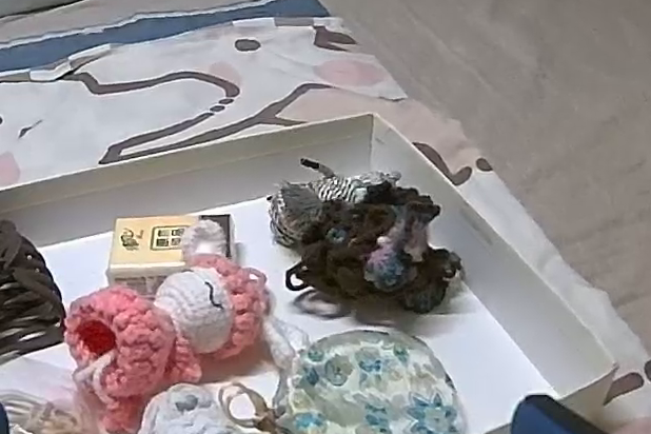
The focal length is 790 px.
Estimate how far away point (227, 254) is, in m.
0.451
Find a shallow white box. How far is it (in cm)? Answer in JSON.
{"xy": [504, 334], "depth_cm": 44.0}
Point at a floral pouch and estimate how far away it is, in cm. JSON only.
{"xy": [363, 400], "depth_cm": 36.6}
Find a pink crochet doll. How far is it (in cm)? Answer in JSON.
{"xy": [135, 343], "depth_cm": 35.7}
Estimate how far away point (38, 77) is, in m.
0.695
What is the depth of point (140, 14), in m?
0.826
